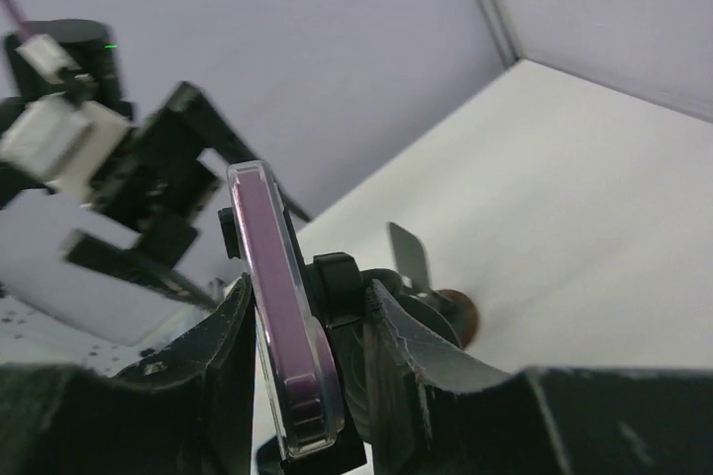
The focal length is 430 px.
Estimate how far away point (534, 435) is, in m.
0.04
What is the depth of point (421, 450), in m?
0.06
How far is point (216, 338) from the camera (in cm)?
9.1
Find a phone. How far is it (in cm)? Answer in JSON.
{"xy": [294, 351], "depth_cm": 9.6}
